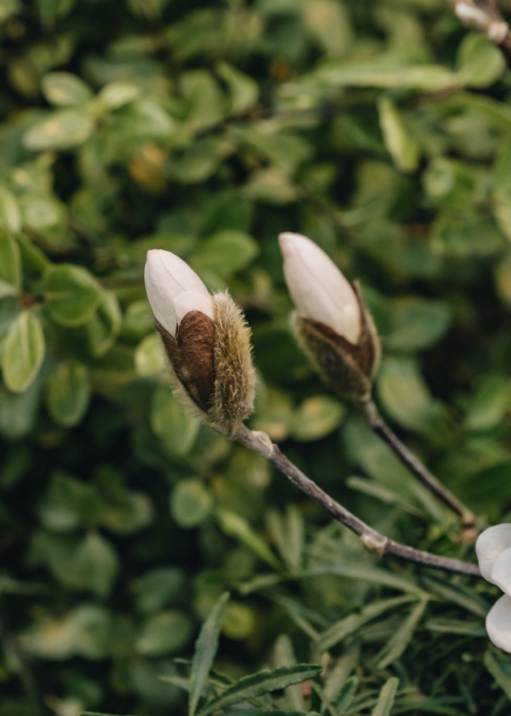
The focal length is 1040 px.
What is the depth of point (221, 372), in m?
0.23
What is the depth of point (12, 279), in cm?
28.8
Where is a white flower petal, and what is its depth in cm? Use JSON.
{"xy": [320, 286], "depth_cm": 25.8}
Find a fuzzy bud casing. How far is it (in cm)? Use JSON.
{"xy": [202, 343], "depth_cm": 22.8}
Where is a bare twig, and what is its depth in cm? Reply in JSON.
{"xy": [343, 513], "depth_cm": 23.2}
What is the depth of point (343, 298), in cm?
26.1
